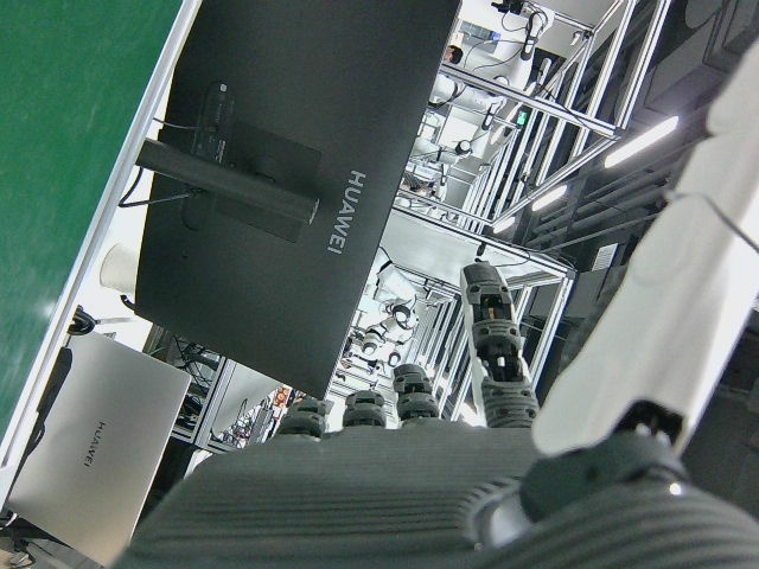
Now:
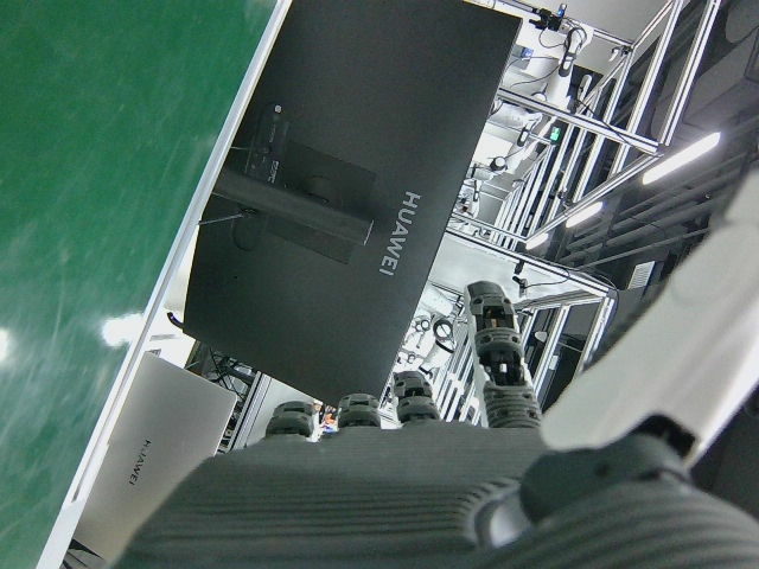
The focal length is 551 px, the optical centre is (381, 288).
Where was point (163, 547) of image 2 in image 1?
on the gripper
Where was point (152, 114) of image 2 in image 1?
[57, 84]
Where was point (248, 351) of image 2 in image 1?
[203, 332]
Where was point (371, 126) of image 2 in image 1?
[316, 105]
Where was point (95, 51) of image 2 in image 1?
out of view
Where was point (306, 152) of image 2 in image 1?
[252, 131]
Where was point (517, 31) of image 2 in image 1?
[457, 11]
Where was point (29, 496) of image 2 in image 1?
out of view
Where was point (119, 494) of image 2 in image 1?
[73, 477]
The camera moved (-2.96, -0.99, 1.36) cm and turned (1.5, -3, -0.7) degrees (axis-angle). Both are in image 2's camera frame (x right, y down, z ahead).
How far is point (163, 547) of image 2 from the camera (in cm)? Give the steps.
Same point in image 1: it moves with the camera, so can't triangulate
Depth by eye ≈ 8.4 cm
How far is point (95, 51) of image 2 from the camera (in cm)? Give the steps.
Same point in image 1: out of view, so can't triangulate
Depth by eye ≈ 18.1 cm
